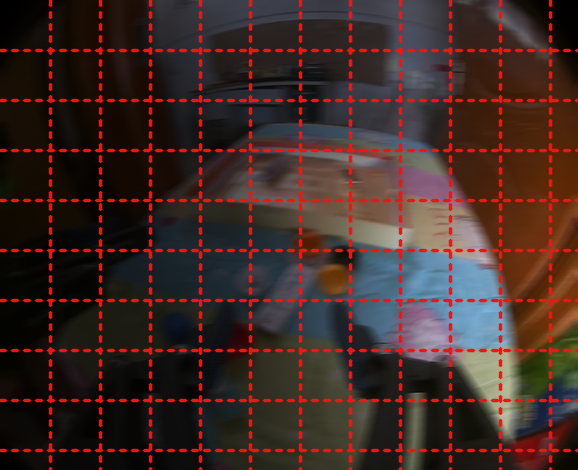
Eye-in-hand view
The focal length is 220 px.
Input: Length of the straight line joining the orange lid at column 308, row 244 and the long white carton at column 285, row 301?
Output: ~0.079 m.
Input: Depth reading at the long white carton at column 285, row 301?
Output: ~0.196 m.
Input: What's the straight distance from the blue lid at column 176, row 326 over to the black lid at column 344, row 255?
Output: ~0.181 m.
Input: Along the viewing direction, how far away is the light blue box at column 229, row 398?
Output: ~0.136 m.
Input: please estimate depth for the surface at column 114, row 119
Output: ~0.213 m.
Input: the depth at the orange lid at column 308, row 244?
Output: ~0.251 m.
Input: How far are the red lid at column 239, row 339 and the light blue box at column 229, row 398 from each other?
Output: ~0.053 m.
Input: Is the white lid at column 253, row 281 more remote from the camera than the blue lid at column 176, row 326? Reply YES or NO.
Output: YES.
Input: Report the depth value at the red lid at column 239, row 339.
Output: ~0.176 m.
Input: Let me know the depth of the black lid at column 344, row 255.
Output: ~0.230 m.
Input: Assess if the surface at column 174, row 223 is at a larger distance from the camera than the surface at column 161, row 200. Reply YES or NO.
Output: NO.
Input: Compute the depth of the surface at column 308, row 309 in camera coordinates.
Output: ~0.199 m.
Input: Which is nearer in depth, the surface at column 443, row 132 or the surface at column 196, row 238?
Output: The surface at column 196, row 238.
